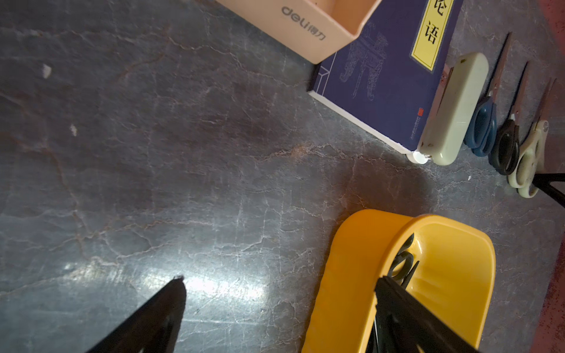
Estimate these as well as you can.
lateral correction for the heaped scissors at pixel (481, 130): 27 centimeters right
end effector lateral offset to the tall beige file organizer at pixel (312, 26): 2 centimeters right
the tall beige file organizer at pixel (312, 26) ahead of fingertips along the approach axis: 9 centimeters
the heaped scissors at pixel (481, 130) up/down from approach axis (gripper frame): 2 centimeters up
fingers to the heaped scissors at pixel (481, 130) forward along the approach axis: 20 centimeters
